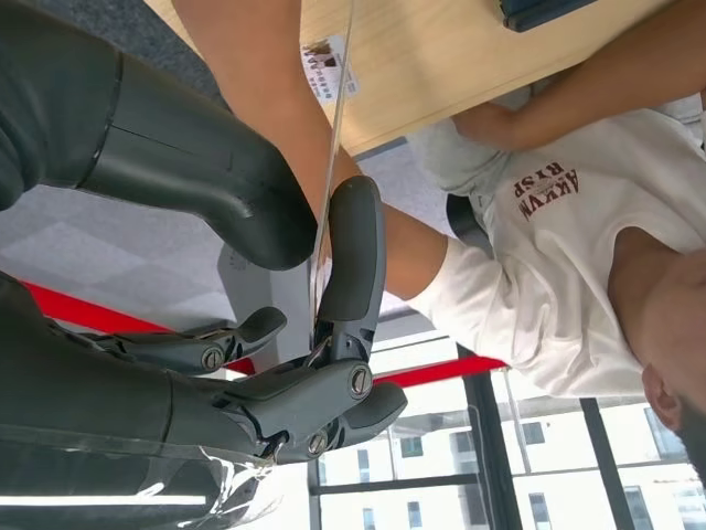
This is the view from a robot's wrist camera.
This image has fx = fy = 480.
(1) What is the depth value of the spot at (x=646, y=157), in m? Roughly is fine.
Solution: 0.59 metres
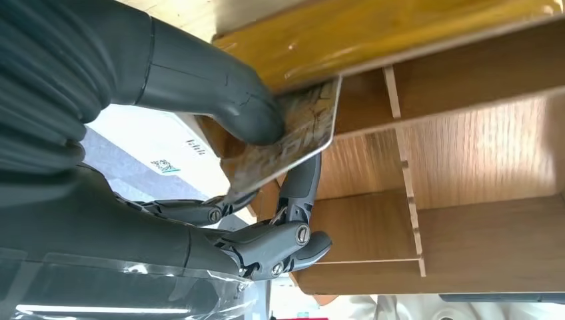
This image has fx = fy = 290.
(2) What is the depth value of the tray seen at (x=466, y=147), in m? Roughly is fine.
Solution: 0.19 metres
